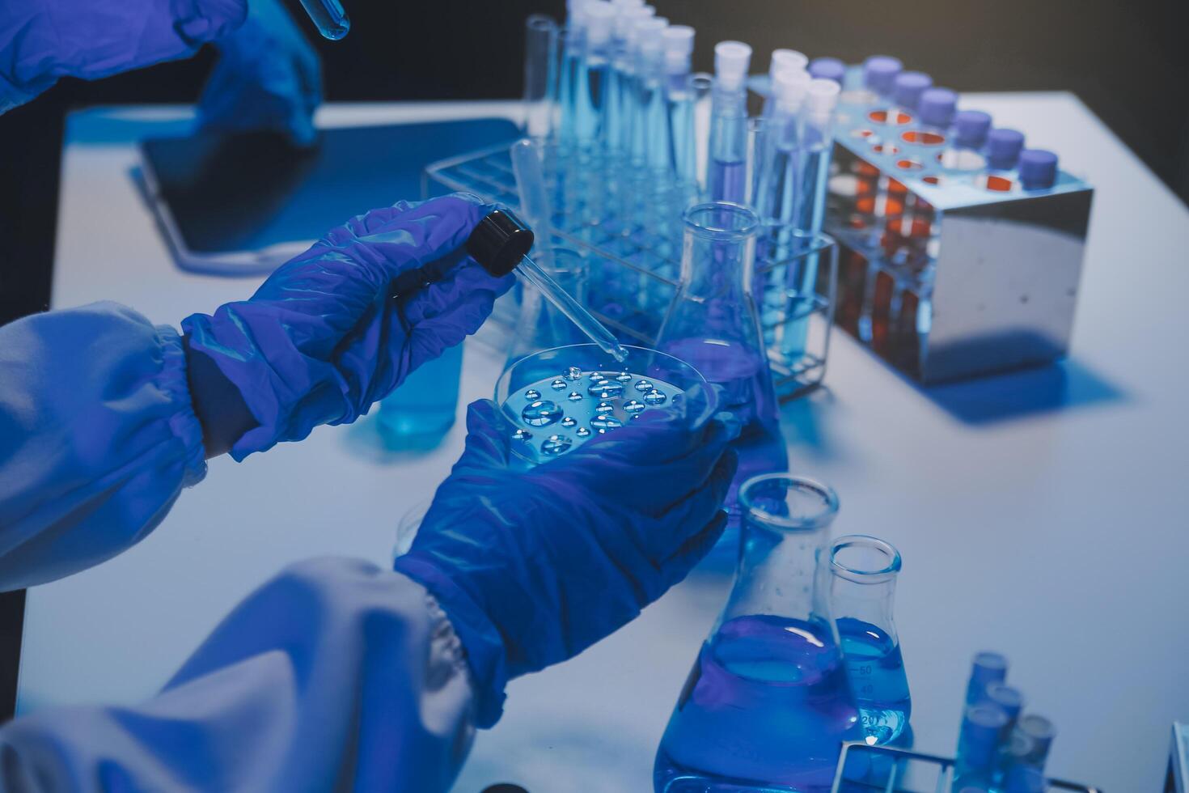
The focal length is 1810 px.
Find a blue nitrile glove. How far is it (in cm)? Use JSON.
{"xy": [564, 537], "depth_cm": 71.0}
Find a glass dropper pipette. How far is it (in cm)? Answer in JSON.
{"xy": [513, 257], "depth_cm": 81.4}
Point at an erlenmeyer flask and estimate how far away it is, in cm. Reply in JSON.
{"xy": [721, 311], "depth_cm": 87.8}
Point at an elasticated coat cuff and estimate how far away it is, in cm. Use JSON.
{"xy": [468, 633], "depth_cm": 67.0}
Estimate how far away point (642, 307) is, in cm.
102.6
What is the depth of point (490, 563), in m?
0.69
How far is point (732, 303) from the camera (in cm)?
87.6
